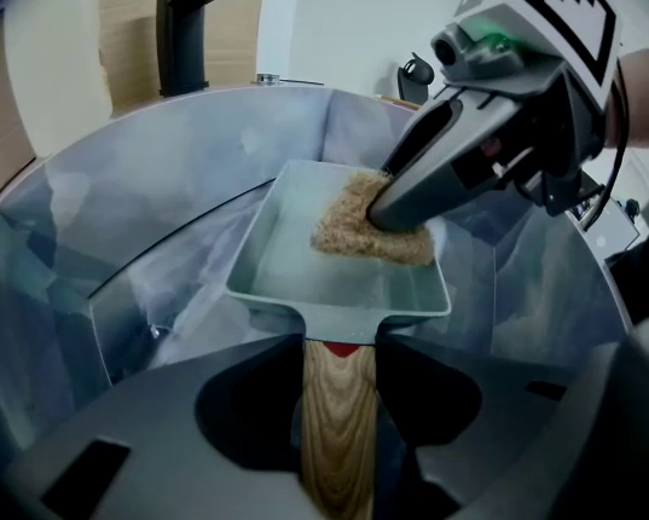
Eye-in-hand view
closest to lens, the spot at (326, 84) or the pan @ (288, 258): the pan @ (288, 258)
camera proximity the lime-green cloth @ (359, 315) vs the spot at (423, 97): no lime-green cloth in view
